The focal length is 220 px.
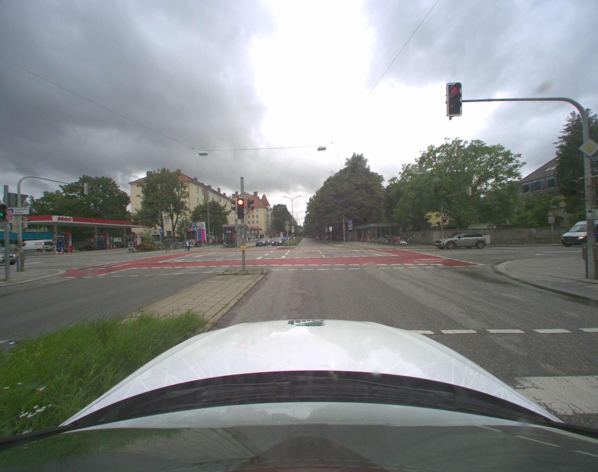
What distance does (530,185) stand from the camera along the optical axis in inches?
1550

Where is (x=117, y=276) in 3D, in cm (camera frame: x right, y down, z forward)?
(-835, 187, 1005)

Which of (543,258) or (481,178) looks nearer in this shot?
(543,258)

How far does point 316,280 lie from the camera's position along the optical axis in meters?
7.60

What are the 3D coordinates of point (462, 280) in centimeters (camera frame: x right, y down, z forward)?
(509, 144, 716)

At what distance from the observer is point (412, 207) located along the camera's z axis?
96.9 feet

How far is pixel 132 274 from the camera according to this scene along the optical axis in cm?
1091

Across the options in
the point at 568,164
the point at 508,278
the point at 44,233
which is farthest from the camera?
the point at 44,233

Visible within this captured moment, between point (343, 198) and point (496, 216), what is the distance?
28.6 metres

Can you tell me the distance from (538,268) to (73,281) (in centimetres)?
1893

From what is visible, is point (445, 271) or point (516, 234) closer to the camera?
point (445, 271)

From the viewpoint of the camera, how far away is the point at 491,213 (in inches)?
1043

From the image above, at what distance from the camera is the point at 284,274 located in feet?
28.8

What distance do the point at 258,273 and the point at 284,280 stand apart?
1563 millimetres

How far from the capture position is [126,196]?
61.4 meters

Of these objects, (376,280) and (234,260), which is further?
(234,260)

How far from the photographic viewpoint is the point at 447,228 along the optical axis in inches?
1039

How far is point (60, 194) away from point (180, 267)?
276 ft

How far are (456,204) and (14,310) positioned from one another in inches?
1306

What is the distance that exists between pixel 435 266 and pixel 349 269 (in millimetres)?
4053

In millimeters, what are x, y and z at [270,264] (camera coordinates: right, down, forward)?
(-1744, 1605, 12020)

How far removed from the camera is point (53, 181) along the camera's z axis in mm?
14427

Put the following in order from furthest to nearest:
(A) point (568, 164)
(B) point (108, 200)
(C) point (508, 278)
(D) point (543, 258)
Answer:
(B) point (108, 200) > (A) point (568, 164) > (D) point (543, 258) > (C) point (508, 278)
